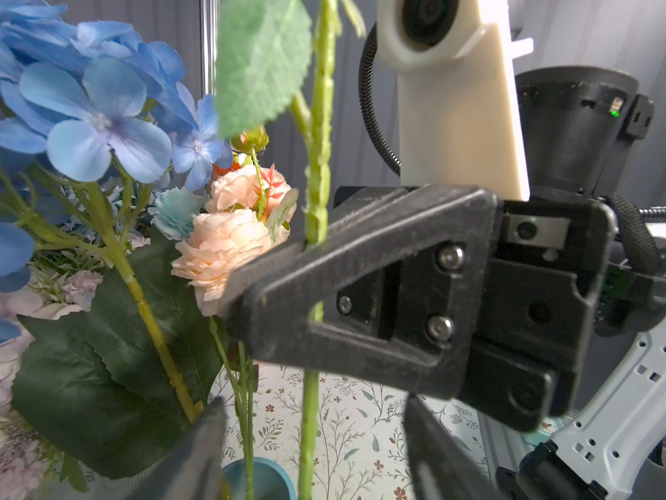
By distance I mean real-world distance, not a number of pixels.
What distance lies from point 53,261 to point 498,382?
1.049 feet

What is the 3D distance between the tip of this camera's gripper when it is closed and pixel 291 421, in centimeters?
48.0

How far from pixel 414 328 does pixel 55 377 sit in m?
0.215

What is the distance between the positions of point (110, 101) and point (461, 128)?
0.132 meters

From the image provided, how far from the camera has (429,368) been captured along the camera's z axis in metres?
0.088

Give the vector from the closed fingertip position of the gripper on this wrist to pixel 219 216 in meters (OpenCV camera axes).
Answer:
(-0.066, -0.070, 0.079)

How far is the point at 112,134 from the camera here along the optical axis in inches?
4.23

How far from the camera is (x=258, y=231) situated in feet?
0.606

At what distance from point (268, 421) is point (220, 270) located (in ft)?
1.420

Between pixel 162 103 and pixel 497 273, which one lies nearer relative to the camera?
pixel 497 273

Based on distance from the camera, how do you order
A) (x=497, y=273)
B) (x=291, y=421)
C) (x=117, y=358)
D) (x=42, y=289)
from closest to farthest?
(x=497, y=273)
(x=117, y=358)
(x=42, y=289)
(x=291, y=421)

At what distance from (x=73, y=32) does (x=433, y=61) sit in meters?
0.147

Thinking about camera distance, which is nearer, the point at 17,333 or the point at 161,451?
the point at 17,333

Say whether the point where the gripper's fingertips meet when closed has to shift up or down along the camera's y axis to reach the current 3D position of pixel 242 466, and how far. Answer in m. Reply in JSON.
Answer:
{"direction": "down", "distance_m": 0.112}

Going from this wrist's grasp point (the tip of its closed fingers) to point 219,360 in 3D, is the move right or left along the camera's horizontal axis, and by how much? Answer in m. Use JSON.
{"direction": "left", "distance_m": 0.078}

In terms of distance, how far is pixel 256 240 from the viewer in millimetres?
181

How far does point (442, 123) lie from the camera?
10.1cm

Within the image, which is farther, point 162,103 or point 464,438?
point 464,438

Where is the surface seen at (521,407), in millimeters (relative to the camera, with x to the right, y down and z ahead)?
(54, 43, 86)

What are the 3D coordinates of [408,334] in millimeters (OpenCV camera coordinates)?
(24, 26, 94)

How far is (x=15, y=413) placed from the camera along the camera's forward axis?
16.9cm

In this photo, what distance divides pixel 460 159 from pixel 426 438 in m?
0.083

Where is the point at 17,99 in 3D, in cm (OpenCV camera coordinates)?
(-10.6, -4.7, 8.6)

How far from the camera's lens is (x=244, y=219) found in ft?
0.595

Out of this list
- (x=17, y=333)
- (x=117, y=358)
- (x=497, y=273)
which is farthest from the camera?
(x=117, y=358)

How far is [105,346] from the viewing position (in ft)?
0.562

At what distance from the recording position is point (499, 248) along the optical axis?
0.324ft
